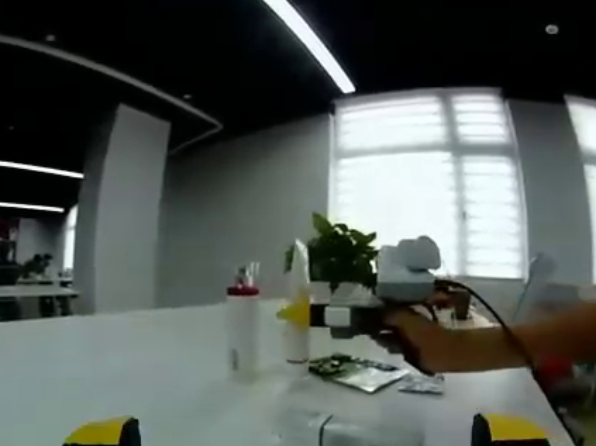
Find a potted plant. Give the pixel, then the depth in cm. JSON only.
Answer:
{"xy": [341, 253], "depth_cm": 101.3}

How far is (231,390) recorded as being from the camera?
32.3 centimetres

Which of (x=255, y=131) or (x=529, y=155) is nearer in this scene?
(x=529, y=155)

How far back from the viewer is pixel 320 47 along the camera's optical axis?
6.358ft

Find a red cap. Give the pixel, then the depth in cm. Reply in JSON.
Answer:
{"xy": [243, 291], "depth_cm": 40.0}

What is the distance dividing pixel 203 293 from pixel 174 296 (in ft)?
1.874

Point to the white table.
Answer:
(3,407)

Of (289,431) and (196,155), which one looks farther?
(196,155)

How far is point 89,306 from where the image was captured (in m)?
2.150

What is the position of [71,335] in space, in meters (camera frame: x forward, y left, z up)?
(0.501, 0.529, -0.228)

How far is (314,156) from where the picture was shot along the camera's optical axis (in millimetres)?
2784

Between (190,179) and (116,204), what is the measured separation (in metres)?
1.294

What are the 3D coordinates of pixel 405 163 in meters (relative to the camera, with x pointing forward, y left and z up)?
(2.449, -0.919, 0.544)

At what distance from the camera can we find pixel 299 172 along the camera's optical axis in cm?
283.7

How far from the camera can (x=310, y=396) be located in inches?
12.48

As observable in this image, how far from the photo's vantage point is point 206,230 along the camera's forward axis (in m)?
3.320

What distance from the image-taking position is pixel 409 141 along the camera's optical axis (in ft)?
8.087

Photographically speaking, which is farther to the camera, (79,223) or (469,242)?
(79,223)

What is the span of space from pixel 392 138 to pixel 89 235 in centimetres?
291.1

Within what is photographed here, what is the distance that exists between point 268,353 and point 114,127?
285.2 centimetres
